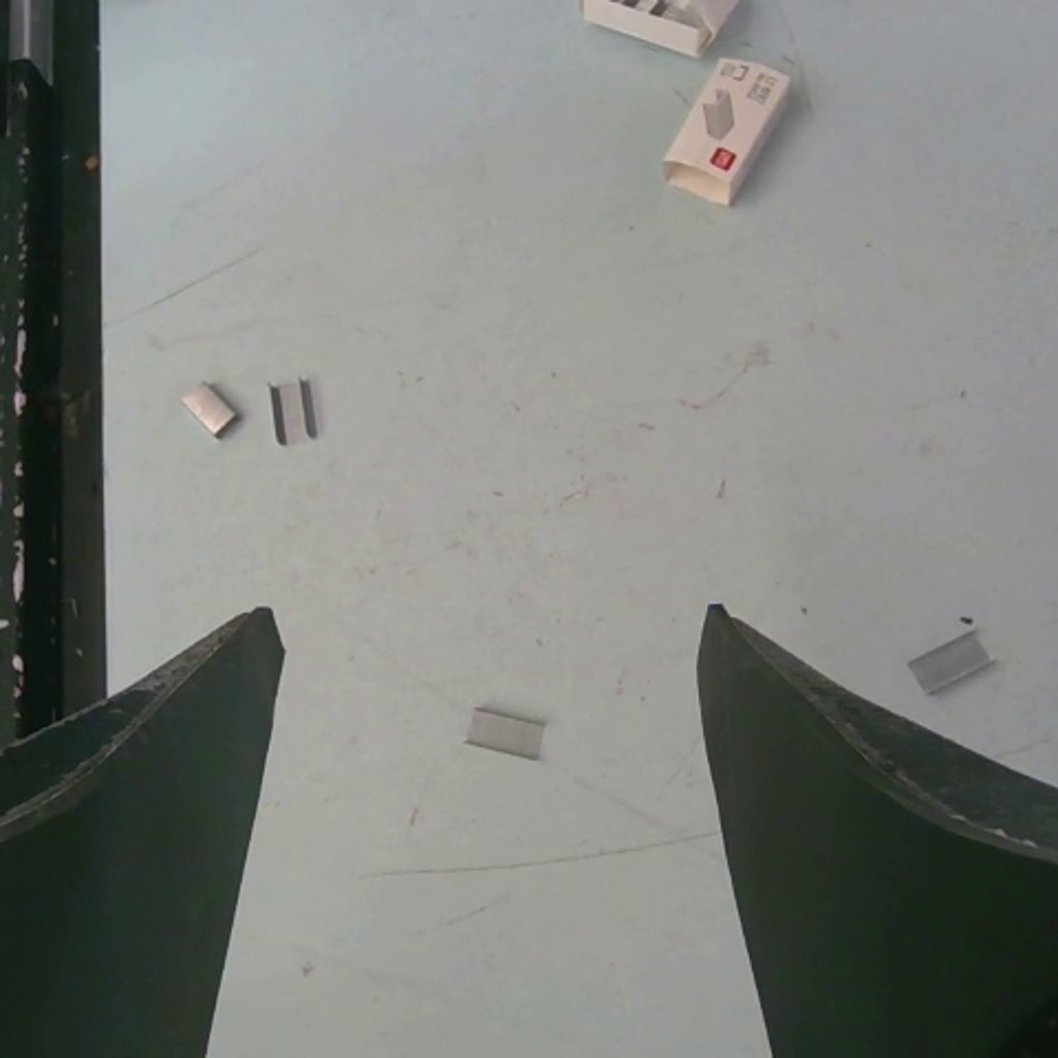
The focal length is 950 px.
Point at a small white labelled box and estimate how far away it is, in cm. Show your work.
Location: (724, 133)
Edge pixels: (691, 192), (761, 64)
Apparent size = sqrt((761 - 691)**2 + (192 - 64)**2) = 146 px
Real size ~ 5.8 cm
Depth = focal length * real size / apparent size = 950 * 5.8 / 146 = 37.7 cm
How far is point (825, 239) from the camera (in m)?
0.379
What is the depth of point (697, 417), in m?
0.366
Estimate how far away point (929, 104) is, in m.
0.389
